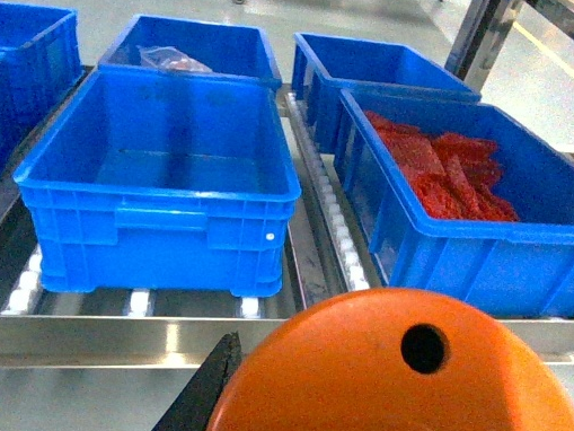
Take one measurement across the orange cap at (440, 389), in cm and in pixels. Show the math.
Actual span: about 5.3 cm
Edges: (224, 389), (564, 389)
Span in pixels = 564 - 224 = 340 px
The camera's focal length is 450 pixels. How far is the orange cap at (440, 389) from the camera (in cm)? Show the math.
Depth = focal length * actual span / span in pixels = 450 * 5.3 / 340 = 7.0 cm
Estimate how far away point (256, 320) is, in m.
0.56
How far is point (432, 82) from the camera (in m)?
1.12
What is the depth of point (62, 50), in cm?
106.4
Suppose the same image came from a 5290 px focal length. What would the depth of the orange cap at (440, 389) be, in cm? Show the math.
Depth = focal length * actual span / span in pixels = 5290 * 5.3 / 340 = 82.5 cm
